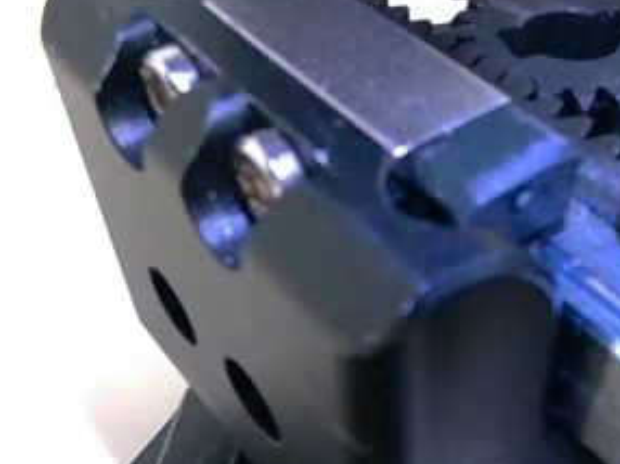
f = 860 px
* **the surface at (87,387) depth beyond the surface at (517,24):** 0.042 m
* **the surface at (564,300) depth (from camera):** 0.051 m
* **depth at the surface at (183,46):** 0.061 m
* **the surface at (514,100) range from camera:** 0.053 m
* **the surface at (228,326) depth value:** 0.058 m
